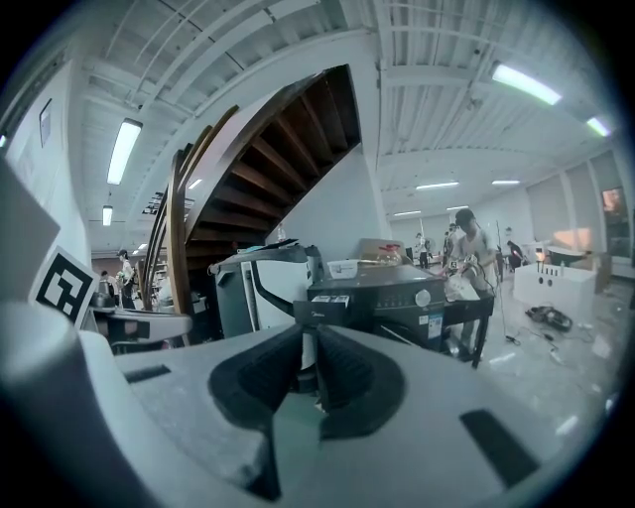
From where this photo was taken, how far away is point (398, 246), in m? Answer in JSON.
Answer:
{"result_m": 1.234}
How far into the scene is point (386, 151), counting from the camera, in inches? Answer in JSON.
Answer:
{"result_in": 80.5}
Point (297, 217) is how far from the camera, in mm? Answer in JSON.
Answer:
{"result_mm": 2059}
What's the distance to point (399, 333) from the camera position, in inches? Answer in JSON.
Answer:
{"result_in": 19.6}
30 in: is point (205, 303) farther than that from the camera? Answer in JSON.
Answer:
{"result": true}
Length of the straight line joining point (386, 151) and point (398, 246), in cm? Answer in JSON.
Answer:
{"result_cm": 188.5}
